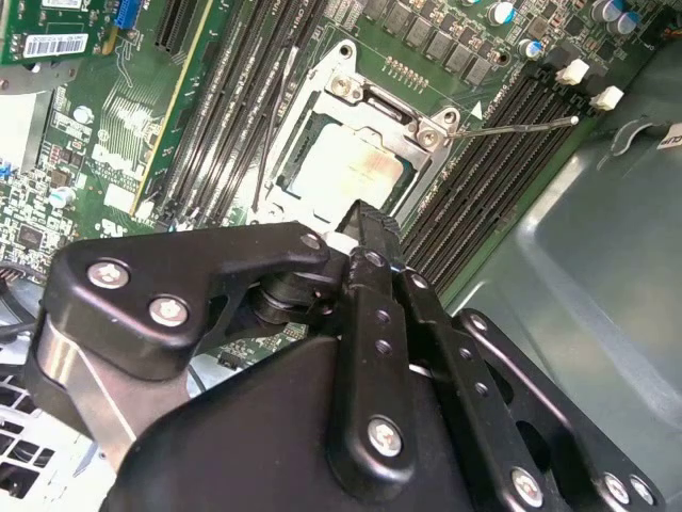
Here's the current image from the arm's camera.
The camera sees the point at (468,384) at a depth of 87 mm.
The distance between the camera and the point at (537,329) comes out to 181 mm.
Seen from the camera, the point at (283,365) lies at a depth of 80 mm.
The distance between the camera and the point at (650,242) comes out to 151 mm.
The picture puts the point at (358,356) at a depth of 80 mm.
Measured from the camera, the point at (229,53) sits behind the point at (175,433) by 124 mm.
